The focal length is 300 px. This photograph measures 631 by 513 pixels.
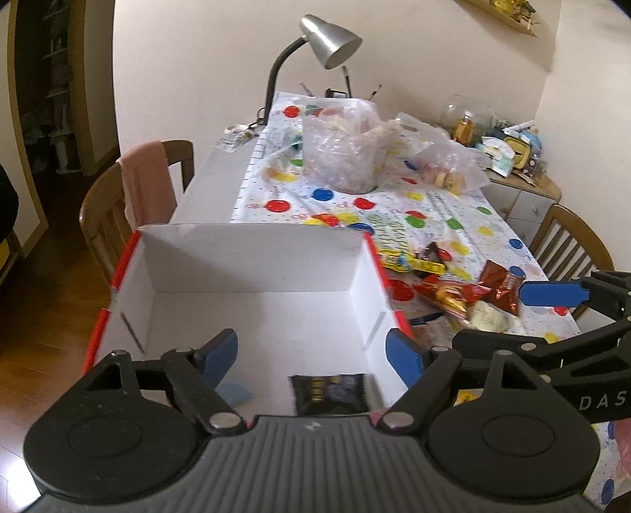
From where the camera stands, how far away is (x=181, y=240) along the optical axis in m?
0.32

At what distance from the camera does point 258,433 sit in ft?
0.18

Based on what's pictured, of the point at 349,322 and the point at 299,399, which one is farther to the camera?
the point at 349,322

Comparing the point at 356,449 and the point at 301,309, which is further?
the point at 301,309

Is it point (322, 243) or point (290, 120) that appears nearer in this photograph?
point (322, 243)

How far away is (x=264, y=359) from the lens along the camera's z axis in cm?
32.2

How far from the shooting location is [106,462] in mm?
37

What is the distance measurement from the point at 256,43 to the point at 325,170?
0.62 metres

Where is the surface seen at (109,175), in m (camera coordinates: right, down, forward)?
(-0.471, -0.204, 0.547)

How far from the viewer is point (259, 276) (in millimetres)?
376

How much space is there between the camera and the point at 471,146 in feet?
3.08

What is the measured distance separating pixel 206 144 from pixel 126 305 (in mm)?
932

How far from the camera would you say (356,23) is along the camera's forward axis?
0.77 meters

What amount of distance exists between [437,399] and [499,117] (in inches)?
56.10

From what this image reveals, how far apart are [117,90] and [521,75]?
5.565ft

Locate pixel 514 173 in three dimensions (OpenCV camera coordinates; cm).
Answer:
(84.8, -37.4, 98.5)

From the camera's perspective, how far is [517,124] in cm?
103.0
